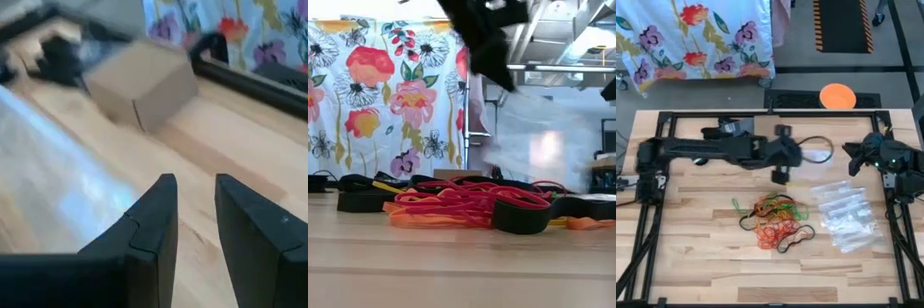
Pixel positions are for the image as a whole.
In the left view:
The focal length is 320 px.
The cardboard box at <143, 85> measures 14.2 cm across.
